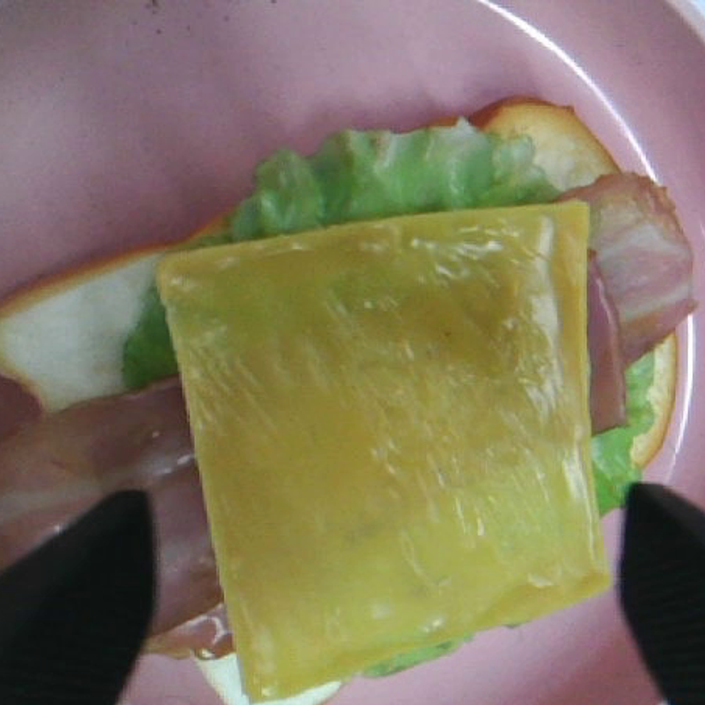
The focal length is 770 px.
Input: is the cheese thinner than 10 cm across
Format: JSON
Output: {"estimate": true}
